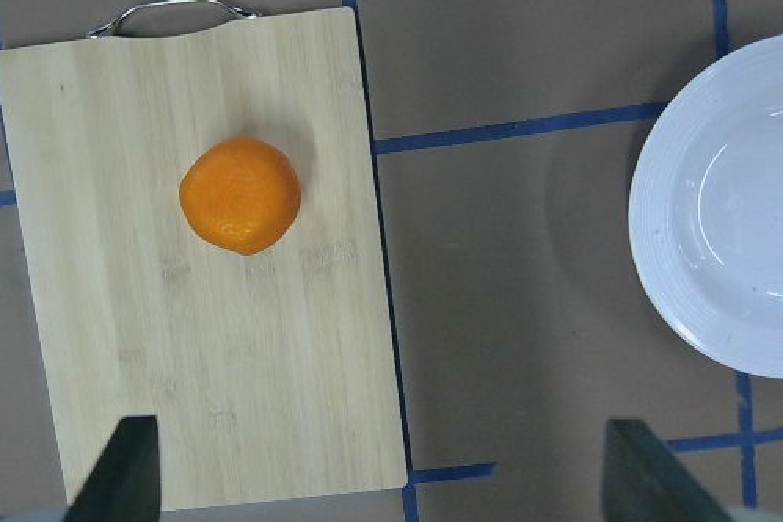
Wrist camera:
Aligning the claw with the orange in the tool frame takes 5.9 centimetres left and 2.1 centimetres up.
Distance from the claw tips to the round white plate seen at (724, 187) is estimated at 42.0 centimetres.
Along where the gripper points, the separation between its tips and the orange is 27.3 centimetres.
